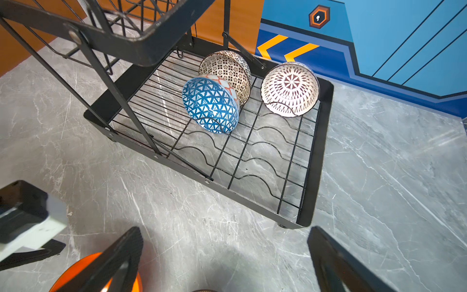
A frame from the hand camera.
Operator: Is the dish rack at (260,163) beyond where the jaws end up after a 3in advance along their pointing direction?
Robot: yep
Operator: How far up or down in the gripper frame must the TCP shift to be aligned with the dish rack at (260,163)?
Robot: 3.7in down
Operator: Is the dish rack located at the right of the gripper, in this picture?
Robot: yep
